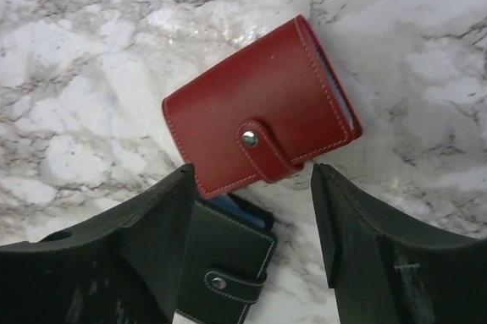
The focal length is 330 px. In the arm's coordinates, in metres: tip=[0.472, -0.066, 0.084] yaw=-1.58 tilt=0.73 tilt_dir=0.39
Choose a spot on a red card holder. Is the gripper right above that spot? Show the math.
Red card holder: pixel (268, 109)
Spot straight below the gripper: (283, 148)
Gap right in the image ~ -0.008 m
Gap up in the image ~ 0.022 m
Image right, in the arm's axes = (cos(yaw), sin(yaw)) = (cos(-1.58), sin(-1.58)) = (-0.009, -1.000)
Image up, in the arm's axes = (-sin(yaw), cos(yaw)) = (1.000, -0.009)
Move = gap right * image right + gap up * image up = -0.008 * (-0.009, -1.000) + 0.022 * (1.000, -0.009) = (0.022, 0.008) m
Target = tip + move = (0.472, -0.066) + (0.022, 0.008) = (0.494, -0.058) m
Length of the move = sqrt(0.022**2 + 0.008**2) = 0.023 m
Lined up (within 0.02 m)? 0.023 >= 0.02, so no
